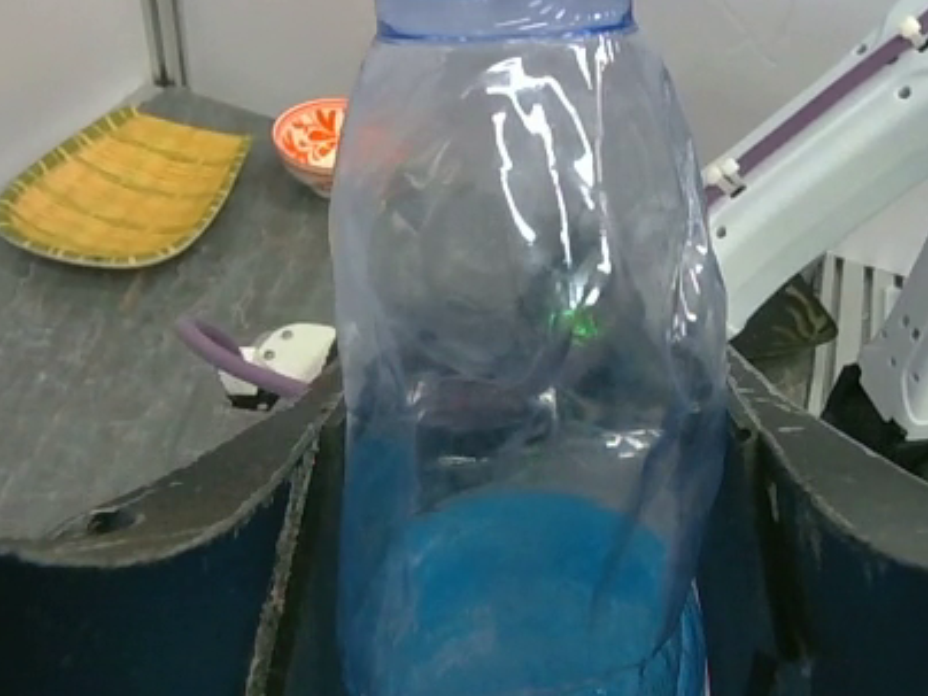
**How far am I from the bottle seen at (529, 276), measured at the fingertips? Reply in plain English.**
Measured at the fingertips, my distance to the bottle seen at (529, 276) is 65 millimeters.

